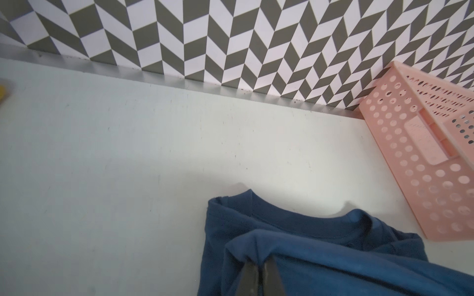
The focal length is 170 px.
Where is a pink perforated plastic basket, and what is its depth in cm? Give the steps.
Position in the image: (417, 110)
Edges: (416, 69), (416, 218)
Span in the image = 218 - 69 = 149 px
True span: about 23.6 cm
Distance from the camera = focal length * true span / span in the image = 170 * 23.6 / 149 = 26.9 cm
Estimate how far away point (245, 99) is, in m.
0.26
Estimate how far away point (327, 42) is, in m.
0.24
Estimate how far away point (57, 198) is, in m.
0.12
